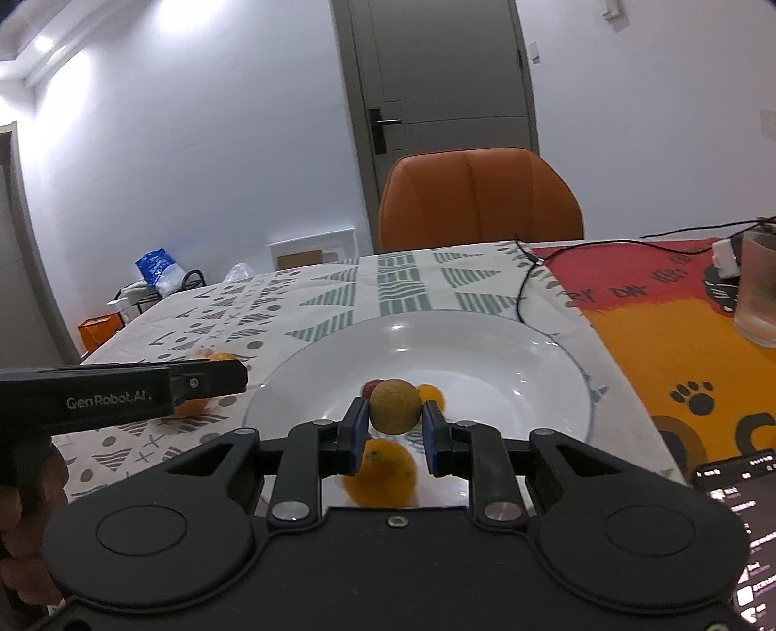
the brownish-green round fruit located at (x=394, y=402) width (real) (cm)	1.9
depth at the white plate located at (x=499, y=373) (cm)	24.1
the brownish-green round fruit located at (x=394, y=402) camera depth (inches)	5.0
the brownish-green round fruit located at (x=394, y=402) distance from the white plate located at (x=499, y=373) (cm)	13.5
